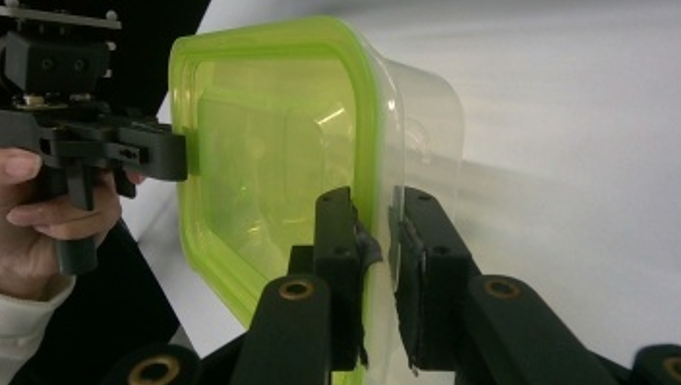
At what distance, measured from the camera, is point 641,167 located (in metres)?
0.127

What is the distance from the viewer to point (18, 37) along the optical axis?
0.241m

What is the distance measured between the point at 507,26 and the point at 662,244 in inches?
4.27

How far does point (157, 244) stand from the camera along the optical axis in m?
0.376

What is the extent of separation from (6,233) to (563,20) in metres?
0.358

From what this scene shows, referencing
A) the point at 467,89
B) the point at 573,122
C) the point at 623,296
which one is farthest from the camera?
the point at 467,89

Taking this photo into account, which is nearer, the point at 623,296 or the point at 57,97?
the point at 623,296

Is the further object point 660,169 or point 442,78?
point 442,78

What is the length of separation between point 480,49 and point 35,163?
9.64 inches

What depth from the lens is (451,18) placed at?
20.7 cm

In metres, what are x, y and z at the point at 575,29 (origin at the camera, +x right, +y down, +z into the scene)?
(0.088, -0.061, 0.158)

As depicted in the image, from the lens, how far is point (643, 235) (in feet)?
0.396

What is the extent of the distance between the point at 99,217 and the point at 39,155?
0.072 meters

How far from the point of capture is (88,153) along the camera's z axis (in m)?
0.228

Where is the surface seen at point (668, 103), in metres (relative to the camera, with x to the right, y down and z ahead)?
(0.099, -0.027, 0.128)

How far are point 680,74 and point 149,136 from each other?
8.59 inches

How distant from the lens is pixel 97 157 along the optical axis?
22.8cm

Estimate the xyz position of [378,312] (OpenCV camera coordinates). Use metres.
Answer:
(0.008, 0.026, 0.089)

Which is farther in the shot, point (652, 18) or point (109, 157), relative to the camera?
point (109, 157)

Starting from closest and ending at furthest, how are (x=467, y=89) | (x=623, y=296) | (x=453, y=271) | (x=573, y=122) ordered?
(x=453, y=271) < (x=623, y=296) < (x=573, y=122) < (x=467, y=89)

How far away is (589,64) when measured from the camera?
0.150 m

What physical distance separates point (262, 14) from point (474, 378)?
379 millimetres

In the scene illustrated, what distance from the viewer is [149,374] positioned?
54mm
